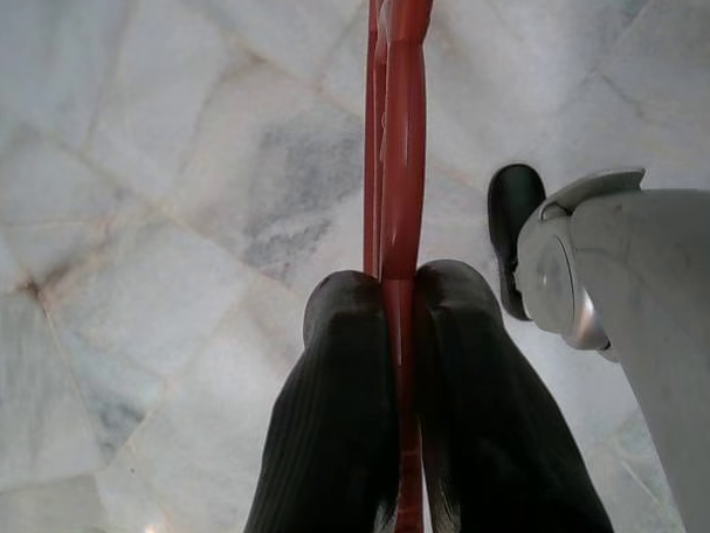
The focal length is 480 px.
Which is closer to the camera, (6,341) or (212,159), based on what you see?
(212,159)

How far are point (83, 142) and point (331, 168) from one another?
0.366 metres

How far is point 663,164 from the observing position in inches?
21.80

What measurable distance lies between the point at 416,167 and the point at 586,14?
590 mm

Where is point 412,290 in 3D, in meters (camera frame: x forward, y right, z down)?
(0.088, 0.011, 0.004)

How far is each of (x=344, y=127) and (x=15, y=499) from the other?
2.730 feet

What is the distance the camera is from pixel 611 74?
54.6cm

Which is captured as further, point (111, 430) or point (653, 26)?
point (111, 430)

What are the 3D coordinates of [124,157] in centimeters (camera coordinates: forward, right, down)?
(67.1, -32.6, -15.5)

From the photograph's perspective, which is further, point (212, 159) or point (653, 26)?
point (212, 159)

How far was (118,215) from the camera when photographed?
27.16 inches

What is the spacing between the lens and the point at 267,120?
62.6cm

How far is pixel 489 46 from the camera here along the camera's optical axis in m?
0.563

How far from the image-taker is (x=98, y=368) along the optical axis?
2.440 feet

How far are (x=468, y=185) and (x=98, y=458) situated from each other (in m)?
0.713

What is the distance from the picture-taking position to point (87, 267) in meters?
0.716

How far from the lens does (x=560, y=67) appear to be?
55.4 cm
